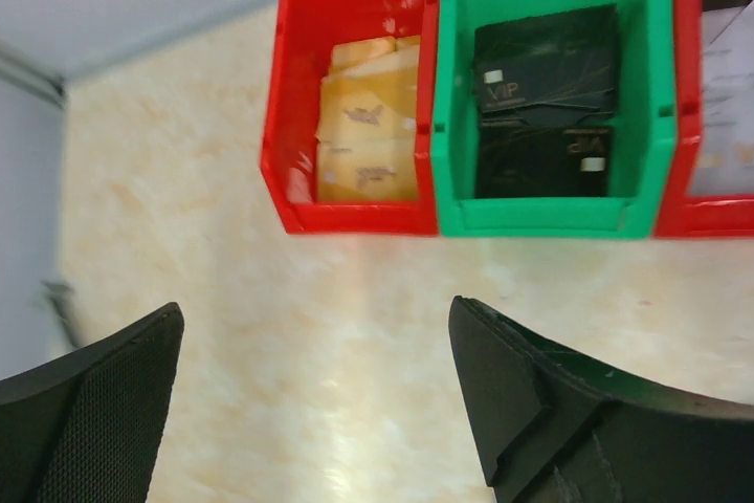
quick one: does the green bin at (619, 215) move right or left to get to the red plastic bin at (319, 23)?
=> left
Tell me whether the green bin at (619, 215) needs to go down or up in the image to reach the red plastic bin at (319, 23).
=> up
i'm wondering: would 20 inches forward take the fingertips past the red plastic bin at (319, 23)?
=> yes
